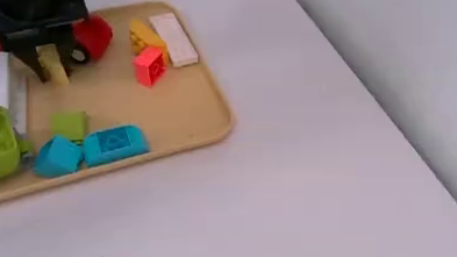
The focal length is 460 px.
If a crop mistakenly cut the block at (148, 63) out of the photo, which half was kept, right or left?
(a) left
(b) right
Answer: (b) right
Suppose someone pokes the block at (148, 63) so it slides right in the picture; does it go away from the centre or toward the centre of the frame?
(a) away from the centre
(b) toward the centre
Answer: (b) toward the centre
